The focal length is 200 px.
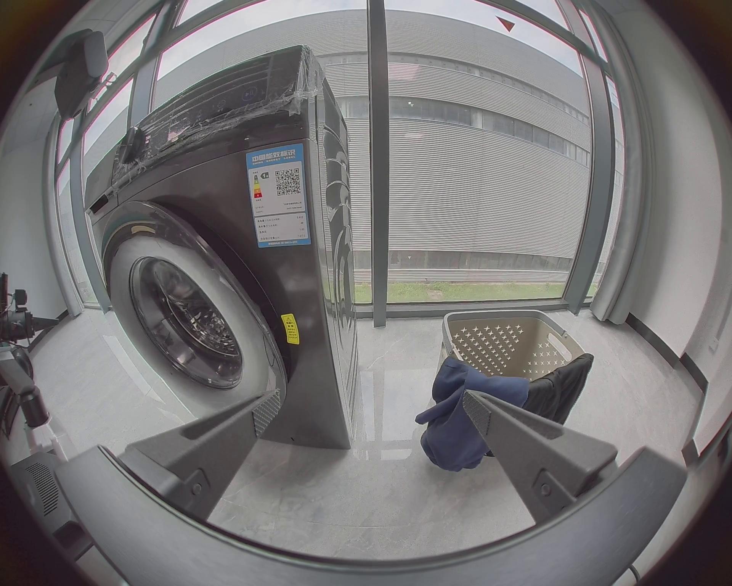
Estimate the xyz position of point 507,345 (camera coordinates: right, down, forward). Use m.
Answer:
(0.476, 0.178, 0.572)

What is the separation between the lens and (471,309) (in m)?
1.10

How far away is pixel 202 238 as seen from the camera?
18.9cm

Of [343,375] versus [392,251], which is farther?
[392,251]

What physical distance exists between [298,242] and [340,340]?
0.680 ft

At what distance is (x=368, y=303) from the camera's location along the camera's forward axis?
3.766 feet

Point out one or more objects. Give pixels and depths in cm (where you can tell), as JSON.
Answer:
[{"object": "laundry basket", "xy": [526, 336], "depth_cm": 54.3}, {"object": "dark garment", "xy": [559, 389]}, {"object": "blue garment", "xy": [458, 428], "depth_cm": 33.0}]

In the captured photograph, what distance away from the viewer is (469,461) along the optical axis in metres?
0.35

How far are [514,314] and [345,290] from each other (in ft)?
1.70

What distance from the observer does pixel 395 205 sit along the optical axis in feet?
3.04

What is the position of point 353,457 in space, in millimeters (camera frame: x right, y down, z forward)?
(-37, 484, 480)

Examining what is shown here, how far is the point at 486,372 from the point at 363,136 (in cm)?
108.4

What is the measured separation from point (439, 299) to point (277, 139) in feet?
3.80

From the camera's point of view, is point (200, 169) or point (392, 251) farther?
point (392, 251)

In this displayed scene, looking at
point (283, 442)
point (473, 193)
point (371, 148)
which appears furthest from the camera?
point (473, 193)

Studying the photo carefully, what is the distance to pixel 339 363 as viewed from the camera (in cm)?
34.5

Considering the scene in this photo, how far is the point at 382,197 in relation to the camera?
76.2 centimetres

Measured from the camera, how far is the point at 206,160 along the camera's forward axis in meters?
0.16
